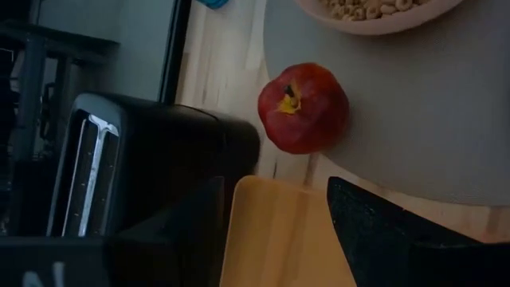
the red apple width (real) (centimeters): 6.9
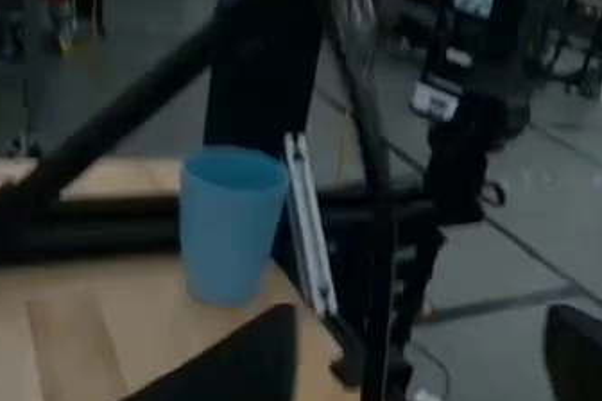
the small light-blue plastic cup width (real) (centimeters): 7.0
